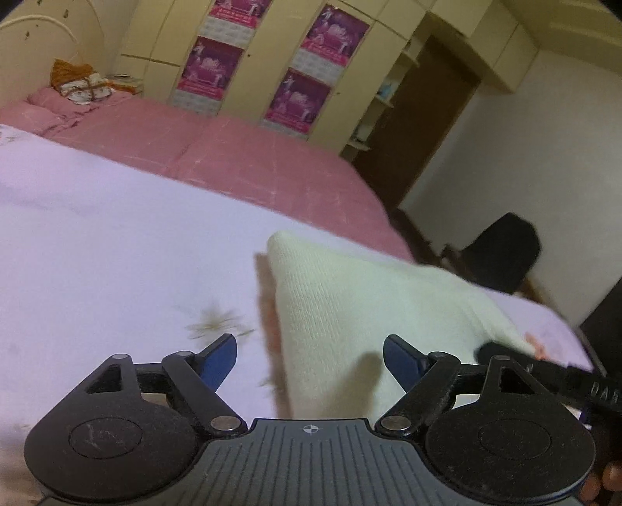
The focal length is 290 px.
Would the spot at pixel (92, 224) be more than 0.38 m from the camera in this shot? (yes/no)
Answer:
No.
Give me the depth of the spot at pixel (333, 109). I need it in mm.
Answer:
About 2191 mm from the camera.
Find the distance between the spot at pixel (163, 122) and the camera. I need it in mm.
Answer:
Depth: 1280 mm.
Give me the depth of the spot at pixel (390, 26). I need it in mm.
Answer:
The spot at pixel (390, 26) sits about 1690 mm away.
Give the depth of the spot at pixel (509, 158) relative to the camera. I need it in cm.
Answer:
234.4 cm.
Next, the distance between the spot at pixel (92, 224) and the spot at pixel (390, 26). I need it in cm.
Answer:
Estimated: 257.4 cm.
